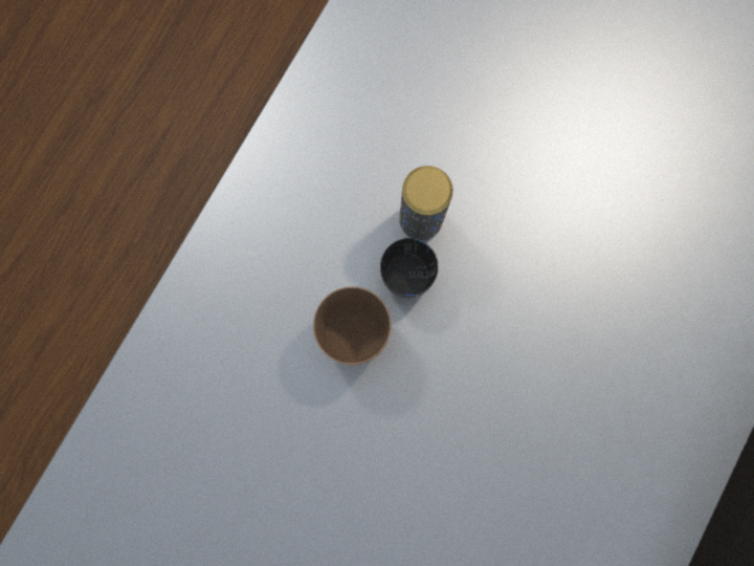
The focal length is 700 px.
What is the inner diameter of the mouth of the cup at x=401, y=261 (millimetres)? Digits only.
63
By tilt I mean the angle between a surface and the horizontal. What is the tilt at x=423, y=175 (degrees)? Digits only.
1
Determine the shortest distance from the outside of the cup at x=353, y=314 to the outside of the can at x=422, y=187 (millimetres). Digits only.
89
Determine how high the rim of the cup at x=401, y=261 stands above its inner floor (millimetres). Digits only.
58
